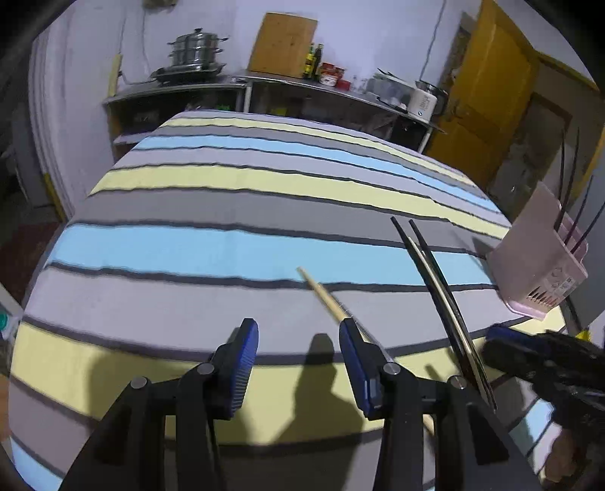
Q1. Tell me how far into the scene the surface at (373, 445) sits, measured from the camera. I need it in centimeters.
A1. approx. 9.8 centimeters

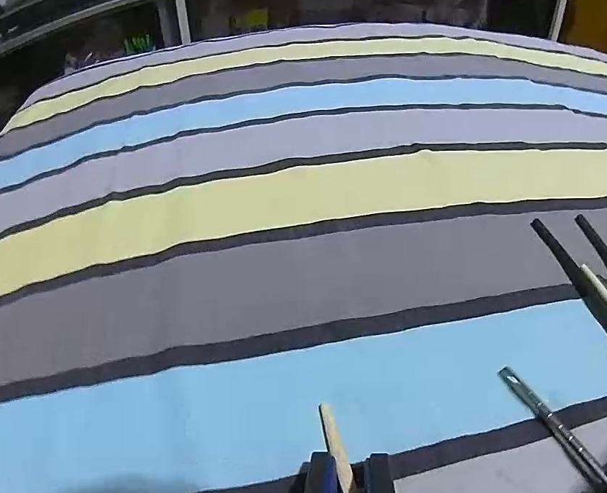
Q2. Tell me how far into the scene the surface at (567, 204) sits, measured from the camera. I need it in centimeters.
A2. approx. 19.8 centimeters

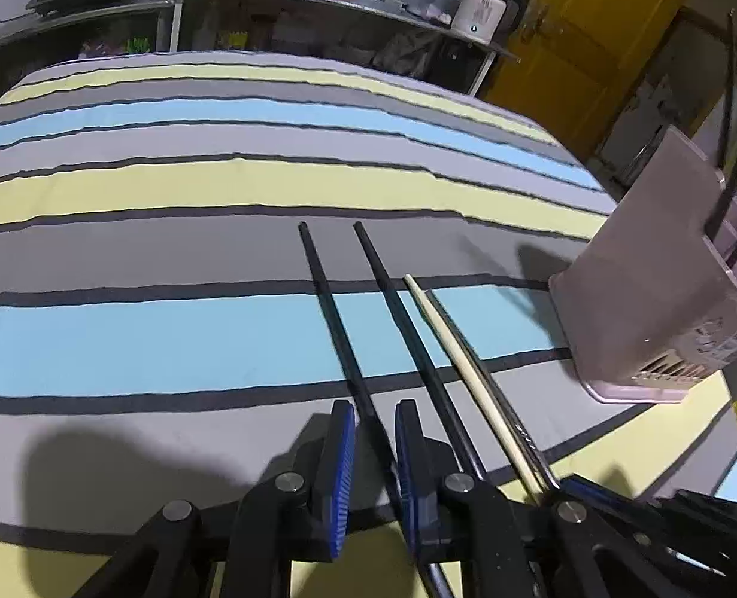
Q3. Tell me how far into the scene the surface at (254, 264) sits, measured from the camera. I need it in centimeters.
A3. approx. 16.7 centimeters

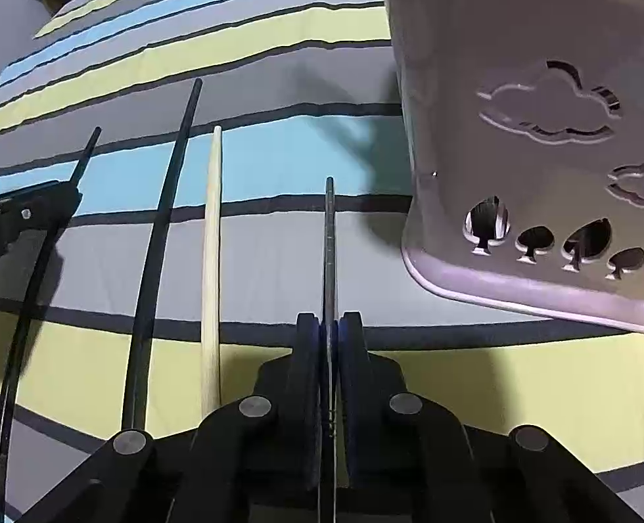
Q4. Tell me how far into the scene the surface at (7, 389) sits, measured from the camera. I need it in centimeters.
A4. approx. 14.8 centimeters

